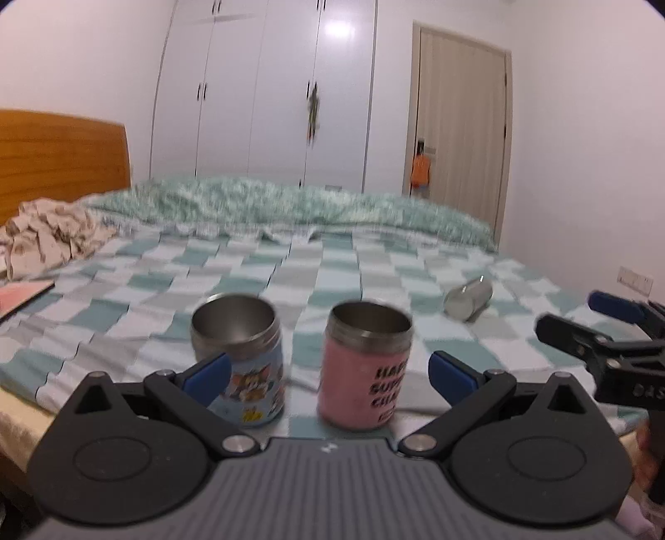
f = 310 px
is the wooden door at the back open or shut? shut
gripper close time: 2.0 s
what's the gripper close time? The gripper close time is 2.0 s.
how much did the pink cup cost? can't tell from the photo
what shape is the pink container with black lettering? It's a cylinder.
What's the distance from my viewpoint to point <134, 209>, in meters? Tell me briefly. Relative to the camera, point <134, 209> sits at a depth of 1.08 m.
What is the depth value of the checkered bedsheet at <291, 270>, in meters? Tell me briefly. The depth of the checkered bedsheet at <291, 270> is 0.73 m.
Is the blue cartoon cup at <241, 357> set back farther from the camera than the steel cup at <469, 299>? No
